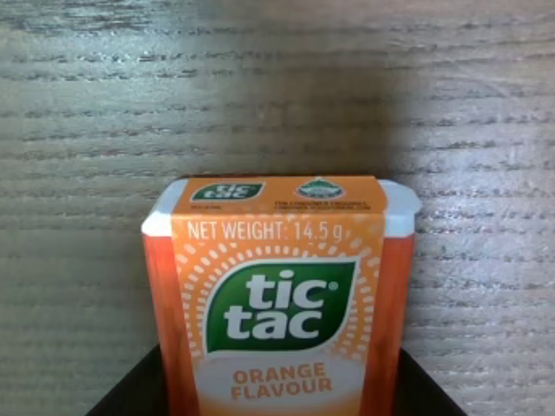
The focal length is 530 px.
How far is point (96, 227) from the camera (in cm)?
9.0
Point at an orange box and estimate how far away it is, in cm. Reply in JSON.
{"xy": [279, 251], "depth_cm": 7.2}
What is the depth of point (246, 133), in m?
0.085
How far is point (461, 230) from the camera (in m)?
0.091
